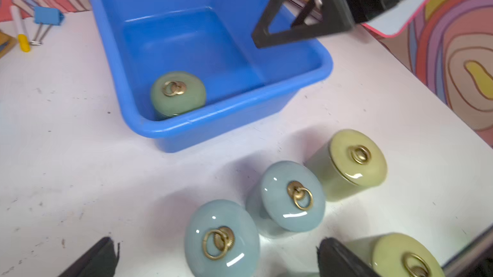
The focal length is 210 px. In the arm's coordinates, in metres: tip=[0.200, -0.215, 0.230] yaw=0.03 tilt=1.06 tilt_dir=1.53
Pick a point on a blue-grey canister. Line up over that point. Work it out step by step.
Blue-grey canister: pixel (222, 245)
Where the gripper would land: (198, 266)
Offset right in the image ~ 0.022 m
Offset up in the image ~ 0.016 m
Image right, in the arm's axes = (cos(yaw), sin(yaw)) = (cos(0.03), sin(0.03)) = (1.000, 0.030)
Image up, in the arm's axes = (-sin(yaw), cos(yaw)) = (-0.030, 1.000)
Move = offset right * image right + offset up * image up = 0.022 * (1.000, 0.030) + 0.016 * (-0.030, 1.000) = (0.022, 0.017) m
New position = tip + move = (0.200, -0.215) + (0.022, 0.017) = (0.222, -0.198) m
Length of the move = sqrt(0.022**2 + 0.017**2) = 0.028 m
Lined up before the move (within 0.02 m)? 0.028 >= 0.02, so no
